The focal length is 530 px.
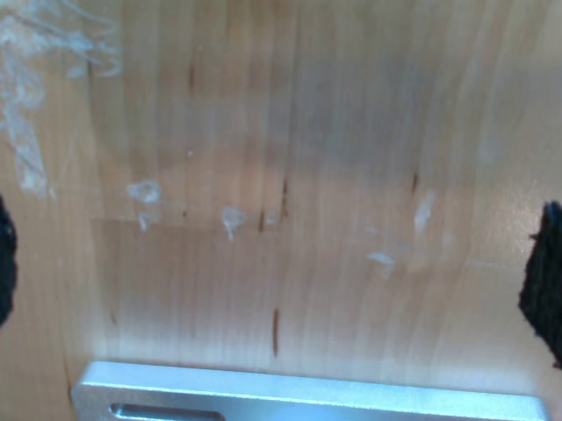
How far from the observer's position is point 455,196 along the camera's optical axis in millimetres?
119

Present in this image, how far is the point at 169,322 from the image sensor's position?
0.470ft

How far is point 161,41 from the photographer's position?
0.107 meters

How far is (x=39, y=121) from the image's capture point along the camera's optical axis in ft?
0.385

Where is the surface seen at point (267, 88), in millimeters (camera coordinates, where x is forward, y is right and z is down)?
(110, -4, -25)

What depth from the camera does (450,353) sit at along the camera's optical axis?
141 millimetres

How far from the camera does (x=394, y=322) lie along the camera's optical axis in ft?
0.452

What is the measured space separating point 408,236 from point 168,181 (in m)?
0.057

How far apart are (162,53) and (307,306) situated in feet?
0.231

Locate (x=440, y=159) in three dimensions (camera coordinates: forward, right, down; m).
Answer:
(0.115, 0.033, -0.011)

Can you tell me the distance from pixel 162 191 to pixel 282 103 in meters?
0.035

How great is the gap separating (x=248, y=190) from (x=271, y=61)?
0.030 meters

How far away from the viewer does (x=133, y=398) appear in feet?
0.483

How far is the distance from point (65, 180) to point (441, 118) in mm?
85

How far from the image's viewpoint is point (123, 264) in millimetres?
135

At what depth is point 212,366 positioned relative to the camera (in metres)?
0.150

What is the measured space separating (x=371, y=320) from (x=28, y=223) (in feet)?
0.290

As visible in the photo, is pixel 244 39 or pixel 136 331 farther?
pixel 136 331

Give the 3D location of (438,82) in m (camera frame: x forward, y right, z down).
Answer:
(0.107, 0.030, -0.025)
